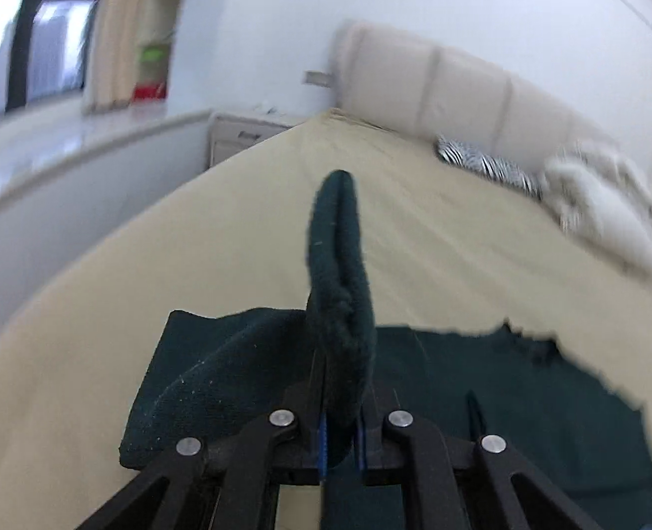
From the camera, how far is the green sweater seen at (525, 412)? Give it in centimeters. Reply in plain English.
It's 24.2cm away.
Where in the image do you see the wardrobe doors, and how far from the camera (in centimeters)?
I can't find the wardrobe doors in this picture.
